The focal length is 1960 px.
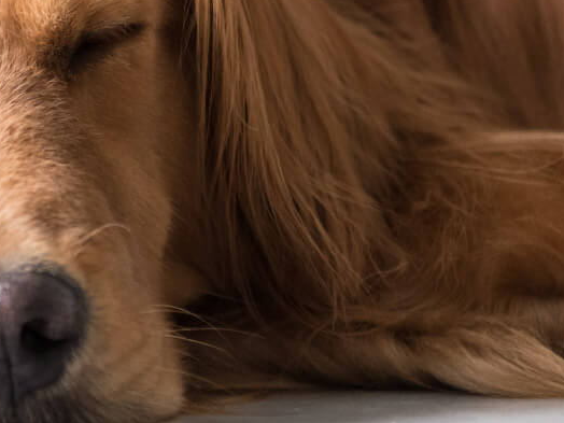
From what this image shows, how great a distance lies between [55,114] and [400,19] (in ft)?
1.76

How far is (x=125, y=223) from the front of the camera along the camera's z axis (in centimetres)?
158

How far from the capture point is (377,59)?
75.6 inches

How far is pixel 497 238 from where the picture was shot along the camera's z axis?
1.80 metres

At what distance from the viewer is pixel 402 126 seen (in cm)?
191

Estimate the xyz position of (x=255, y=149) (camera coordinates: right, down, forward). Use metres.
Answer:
(-0.02, -0.06, 1.78)

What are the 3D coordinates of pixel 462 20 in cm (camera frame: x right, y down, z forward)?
(18, -19, 203)

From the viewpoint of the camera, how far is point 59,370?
1.42 metres

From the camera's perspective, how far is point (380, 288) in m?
1.81

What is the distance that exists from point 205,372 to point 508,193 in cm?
34

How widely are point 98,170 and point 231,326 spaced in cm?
29

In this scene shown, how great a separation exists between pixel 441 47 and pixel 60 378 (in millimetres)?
736

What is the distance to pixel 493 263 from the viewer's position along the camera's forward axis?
179 centimetres

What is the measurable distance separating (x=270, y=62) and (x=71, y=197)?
350 mm

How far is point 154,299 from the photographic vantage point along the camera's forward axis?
160 cm

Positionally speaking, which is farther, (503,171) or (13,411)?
(503,171)

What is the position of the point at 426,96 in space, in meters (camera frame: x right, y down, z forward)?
(0.14, -0.11, 1.94)

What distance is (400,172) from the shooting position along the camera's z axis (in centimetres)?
190

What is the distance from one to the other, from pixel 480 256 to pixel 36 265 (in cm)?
53
